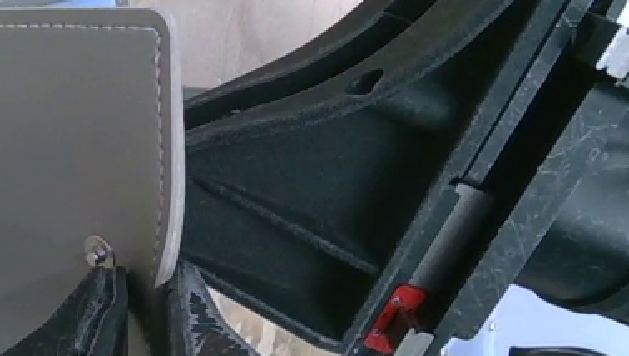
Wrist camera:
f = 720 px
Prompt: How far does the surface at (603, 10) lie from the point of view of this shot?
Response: Maybe 163 mm.

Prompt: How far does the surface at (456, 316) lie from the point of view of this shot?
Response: Maybe 175 mm.

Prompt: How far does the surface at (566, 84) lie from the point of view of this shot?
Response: Maybe 164 mm.

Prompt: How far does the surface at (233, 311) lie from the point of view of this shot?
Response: Maybe 309 mm.

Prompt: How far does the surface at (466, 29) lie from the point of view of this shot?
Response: Maybe 153 mm.

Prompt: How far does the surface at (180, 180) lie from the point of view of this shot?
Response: Maybe 128 mm.

